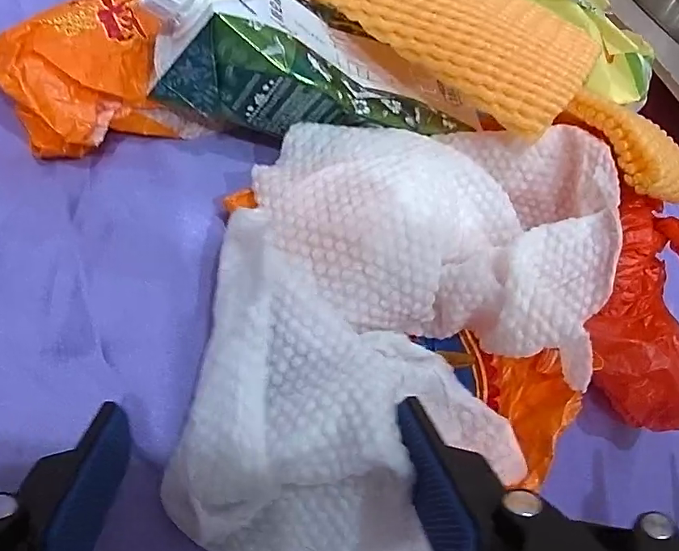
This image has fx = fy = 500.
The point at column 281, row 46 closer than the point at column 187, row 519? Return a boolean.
False
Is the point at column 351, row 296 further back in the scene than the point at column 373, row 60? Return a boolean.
False
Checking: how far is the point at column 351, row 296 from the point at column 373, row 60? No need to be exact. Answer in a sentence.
The point at column 373, row 60 lies at a distance from the point at column 351, row 296 of about 10 centimetres.
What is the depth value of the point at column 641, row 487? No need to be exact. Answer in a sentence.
The point at column 641, row 487 has a depth from the camera of 19 centimetres.
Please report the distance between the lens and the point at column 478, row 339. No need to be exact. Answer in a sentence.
The point at column 478, row 339 is at a depth of 15 centimetres.
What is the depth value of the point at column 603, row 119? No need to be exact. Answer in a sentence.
From the lens, the point at column 603, row 119 is about 15 centimetres away.
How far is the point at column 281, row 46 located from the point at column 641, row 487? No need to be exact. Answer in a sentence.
distance from the point at column 281, row 46 to the point at column 641, row 487 is roughly 24 centimetres
